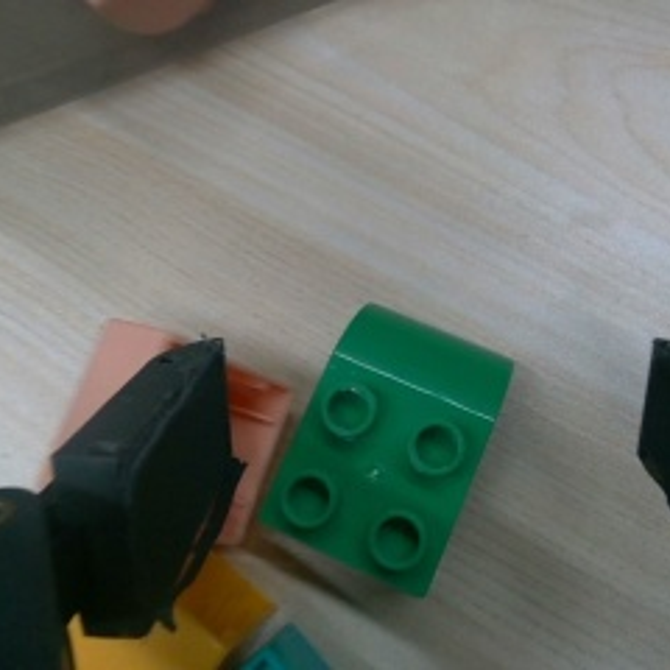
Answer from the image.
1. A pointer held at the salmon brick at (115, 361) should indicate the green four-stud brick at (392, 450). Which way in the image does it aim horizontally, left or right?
Right.
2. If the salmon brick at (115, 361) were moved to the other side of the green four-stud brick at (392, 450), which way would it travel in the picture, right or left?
Right.
